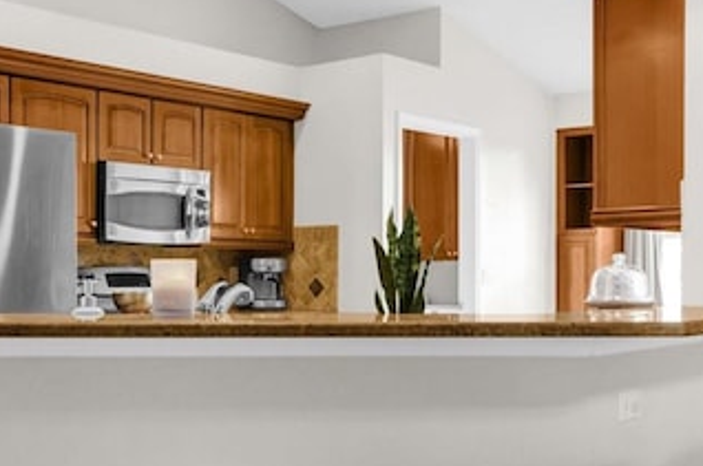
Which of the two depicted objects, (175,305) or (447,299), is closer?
(175,305)

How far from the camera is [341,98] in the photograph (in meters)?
6.22

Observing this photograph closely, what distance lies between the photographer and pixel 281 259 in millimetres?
6442

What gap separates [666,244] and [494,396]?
6575 mm

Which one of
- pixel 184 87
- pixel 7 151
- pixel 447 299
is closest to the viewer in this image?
pixel 7 151

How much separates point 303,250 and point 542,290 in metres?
2.12

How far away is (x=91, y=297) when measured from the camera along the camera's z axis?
5239mm

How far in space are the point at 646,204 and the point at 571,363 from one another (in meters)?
1.38

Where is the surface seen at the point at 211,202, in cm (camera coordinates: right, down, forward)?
(-78, -17, 581)

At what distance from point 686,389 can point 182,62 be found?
11.9 ft

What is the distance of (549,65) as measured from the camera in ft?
23.7

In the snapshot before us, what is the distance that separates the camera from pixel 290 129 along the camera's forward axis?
643 centimetres

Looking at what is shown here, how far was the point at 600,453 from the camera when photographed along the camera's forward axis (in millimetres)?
2460

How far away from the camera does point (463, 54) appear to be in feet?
22.1

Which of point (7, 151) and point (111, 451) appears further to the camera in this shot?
point (7, 151)

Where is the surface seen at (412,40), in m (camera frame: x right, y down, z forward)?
(0.36, -1.17, 6.55)

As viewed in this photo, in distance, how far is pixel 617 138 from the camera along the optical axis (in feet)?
12.2

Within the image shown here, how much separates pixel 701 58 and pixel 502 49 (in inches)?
144

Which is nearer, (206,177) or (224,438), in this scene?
(224,438)

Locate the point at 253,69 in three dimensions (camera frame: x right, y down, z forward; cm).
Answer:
(-58, -95, 613)

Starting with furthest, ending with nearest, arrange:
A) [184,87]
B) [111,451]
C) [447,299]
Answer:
[447,299] → [184,87] → [111,451]

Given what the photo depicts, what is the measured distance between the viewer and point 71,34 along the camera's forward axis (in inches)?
204

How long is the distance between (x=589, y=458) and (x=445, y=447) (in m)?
0.33
